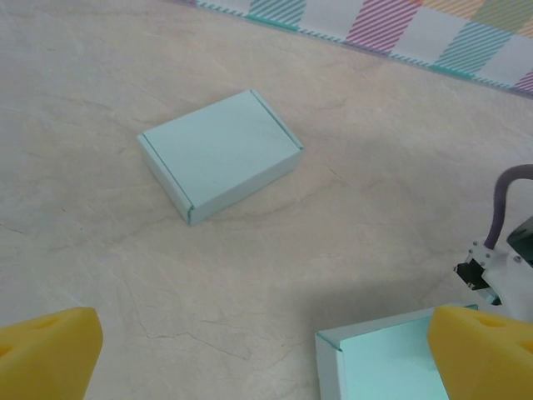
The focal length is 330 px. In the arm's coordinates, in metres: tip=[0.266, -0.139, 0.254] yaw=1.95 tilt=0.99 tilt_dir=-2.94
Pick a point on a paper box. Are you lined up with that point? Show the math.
Paper box: at (379, 363)
Spot straight below the gripper: (196, 364)
Error right in the picture ≈ 0.149 m
Error up in the picture ≈ -0.002 m
Picture right, in the arm's axes = (cos(yaw), sin(yaw)) = (cos(1.95), sin(1.95)) = (-0.370, 0.929)
Picture up, in the arm's axes = (-sin(yaw), cos(yaw)) = (-0.929, -0.370)
Move = error right × picture right + error up × picture up = 0.149 × (-0.370, 0.929) + (-0.002) × (-0.929, -0.370) = (-0.053, 0.139) m
Goal = tip + move = (0.266, -0.139) + (-0.053, 0.139) = (0.213, 0.000) m
Length of the move = √((-0.053)² + 0.139²) = 0.149 m
Lined up (within 0.02 m)? 0.149 ≥ 0.02, so no
